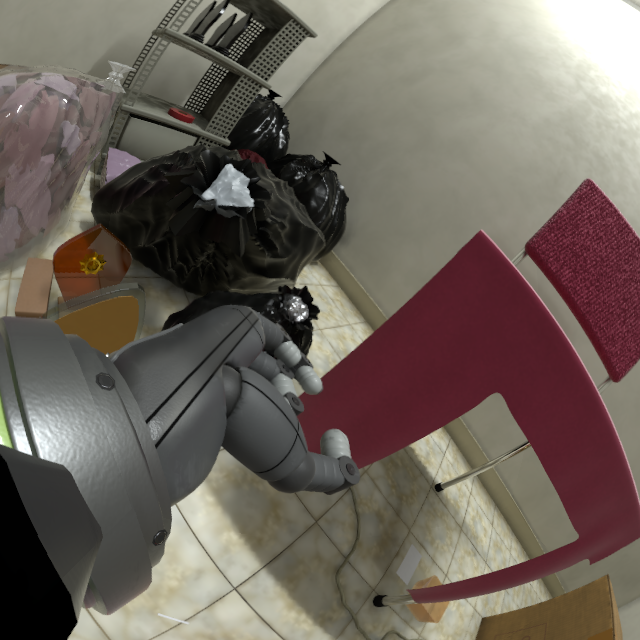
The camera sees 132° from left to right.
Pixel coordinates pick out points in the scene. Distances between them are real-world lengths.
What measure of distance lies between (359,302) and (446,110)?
3.086ft

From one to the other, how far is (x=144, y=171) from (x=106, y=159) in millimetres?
310

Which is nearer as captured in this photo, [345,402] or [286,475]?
[286,475]

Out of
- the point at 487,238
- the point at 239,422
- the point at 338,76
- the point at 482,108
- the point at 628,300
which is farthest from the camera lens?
the point at 338,76

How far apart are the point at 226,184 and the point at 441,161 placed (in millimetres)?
951

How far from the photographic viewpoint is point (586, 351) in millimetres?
656

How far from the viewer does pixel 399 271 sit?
1060 millimetres

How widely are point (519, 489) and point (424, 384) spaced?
1.083 metres

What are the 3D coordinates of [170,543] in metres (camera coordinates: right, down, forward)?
(-0.199, 0.298, 0.248)

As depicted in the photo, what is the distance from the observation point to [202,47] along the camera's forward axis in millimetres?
465

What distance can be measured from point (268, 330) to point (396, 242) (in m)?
1.031

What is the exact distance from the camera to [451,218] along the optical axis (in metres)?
0.921

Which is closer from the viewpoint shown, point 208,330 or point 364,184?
point 208,330

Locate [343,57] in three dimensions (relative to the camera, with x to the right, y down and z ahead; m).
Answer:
(0.134, -1.496, 1.083)

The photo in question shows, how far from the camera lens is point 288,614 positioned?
9.80 inches

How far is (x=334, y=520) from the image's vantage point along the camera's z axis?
1.422 ft

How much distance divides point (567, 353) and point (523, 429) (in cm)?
8.3

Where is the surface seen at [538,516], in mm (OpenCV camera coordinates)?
(935, 841, 713)

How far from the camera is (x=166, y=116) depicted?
0.609 meters

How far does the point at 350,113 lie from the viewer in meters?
1.108

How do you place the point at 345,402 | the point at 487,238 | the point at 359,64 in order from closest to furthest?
the point at 487,238, the point at 345,402, the point at 359,64

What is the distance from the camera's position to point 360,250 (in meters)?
1.149

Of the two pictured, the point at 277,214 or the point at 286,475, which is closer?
the point at 286,475
